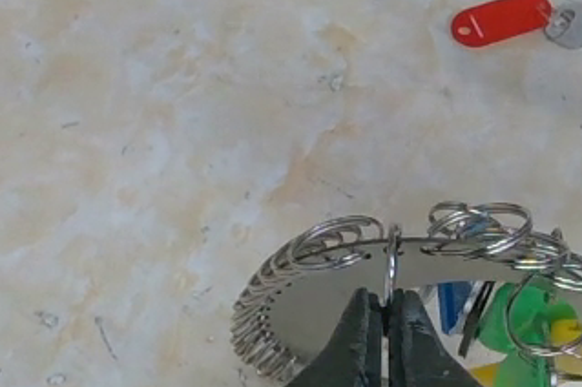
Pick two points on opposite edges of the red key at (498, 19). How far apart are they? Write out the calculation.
Physical size ≈ 4.8 cm
Opposite edges: (454, 34), (550, 4)
Size in pixels = √((550 − 454)² + (34 − 4)²) = 101 px
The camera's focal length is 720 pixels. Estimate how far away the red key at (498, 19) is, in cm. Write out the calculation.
Distance from the camera = focal length × physical size ÷ size in pixels = 720 × 4.8 ÷ 101 = 34.2 cm
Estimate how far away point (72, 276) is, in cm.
27.9
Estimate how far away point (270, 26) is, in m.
0.339
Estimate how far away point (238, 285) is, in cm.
27.6
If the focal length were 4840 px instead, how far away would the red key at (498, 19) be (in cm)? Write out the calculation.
Distance from the camera = focal length × physical size ÷ size in pixels = 4840 × 4.8 ÷ 101 = 230.0 cm
